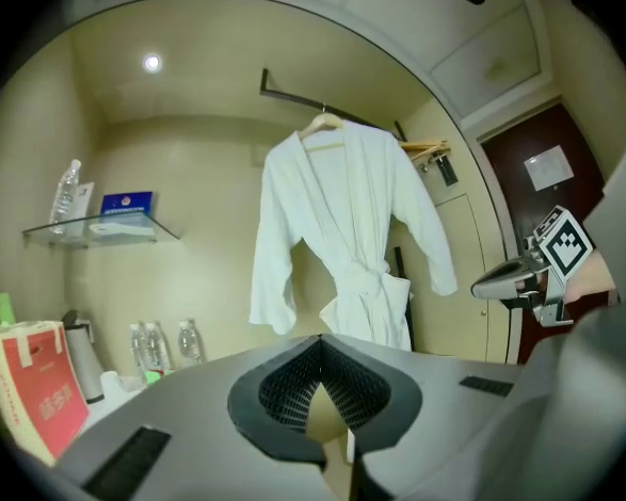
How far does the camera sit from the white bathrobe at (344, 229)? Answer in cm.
45.0 centimetres.

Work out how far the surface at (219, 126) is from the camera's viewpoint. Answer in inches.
24.2 inches.

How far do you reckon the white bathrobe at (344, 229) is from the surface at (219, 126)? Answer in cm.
79.2 centimetres.

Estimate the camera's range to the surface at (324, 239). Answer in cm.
44.2 centimetres.

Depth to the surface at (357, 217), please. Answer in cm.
45.7 centimetres.

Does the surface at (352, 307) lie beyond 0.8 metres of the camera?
Nope.

